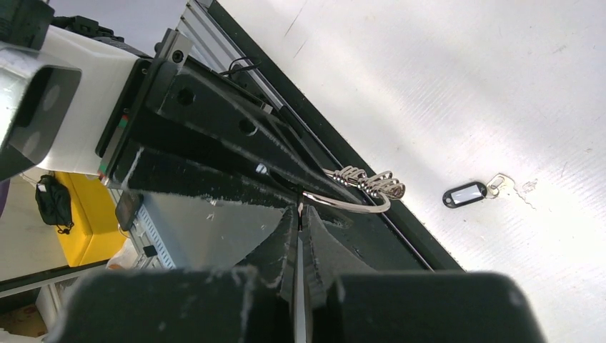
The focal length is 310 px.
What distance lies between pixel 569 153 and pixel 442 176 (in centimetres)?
11.9

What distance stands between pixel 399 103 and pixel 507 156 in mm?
136

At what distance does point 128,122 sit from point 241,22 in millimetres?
482

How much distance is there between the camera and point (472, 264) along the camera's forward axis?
0.355 metres

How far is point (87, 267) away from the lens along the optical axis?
2.092m

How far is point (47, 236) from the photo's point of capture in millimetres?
2209

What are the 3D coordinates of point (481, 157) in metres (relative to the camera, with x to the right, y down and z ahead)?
(0.200, -0.019, 0.345)

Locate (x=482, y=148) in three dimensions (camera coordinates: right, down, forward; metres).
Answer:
(0.201, -0.029, 0.345)

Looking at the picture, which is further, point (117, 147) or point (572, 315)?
point (572, 315)

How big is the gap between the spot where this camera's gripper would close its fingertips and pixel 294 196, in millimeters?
24

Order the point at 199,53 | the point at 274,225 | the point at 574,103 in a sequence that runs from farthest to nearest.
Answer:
the point at 199,53 → the point at 274,225 → the point at 574,103

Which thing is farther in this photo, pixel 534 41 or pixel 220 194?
pixel 534 41

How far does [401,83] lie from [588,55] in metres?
0.177

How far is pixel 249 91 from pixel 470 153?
36.4 cm

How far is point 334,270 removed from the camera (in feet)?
0.245

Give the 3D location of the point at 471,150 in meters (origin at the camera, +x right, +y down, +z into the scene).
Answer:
(0.192, -0.027, 0.351)

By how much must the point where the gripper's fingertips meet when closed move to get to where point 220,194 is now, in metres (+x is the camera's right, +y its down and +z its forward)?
(-0.042, -0.007, 0.012)

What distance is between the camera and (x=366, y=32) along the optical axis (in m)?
0.416

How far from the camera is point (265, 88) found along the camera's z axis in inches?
20.74

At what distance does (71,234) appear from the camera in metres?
2.031

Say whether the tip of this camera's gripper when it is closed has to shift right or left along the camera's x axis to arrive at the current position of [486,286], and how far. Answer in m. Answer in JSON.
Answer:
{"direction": "right", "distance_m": 0.020}

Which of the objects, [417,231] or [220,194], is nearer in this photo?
[220,194]

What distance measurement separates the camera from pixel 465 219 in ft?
1.173

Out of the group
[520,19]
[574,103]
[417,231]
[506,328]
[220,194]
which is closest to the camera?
[506,328]

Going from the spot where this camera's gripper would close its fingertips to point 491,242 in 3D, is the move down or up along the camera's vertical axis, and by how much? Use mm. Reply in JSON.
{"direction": "down", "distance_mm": 59}

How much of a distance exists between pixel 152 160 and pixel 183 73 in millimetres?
41

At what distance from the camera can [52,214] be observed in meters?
2.135
